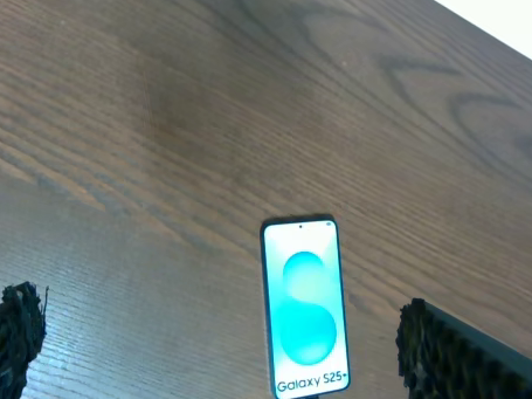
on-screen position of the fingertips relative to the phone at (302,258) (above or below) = below
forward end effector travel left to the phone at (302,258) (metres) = 0.215
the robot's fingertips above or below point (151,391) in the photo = above
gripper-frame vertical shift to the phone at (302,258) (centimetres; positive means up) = -13.9
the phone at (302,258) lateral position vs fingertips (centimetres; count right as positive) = 7.6
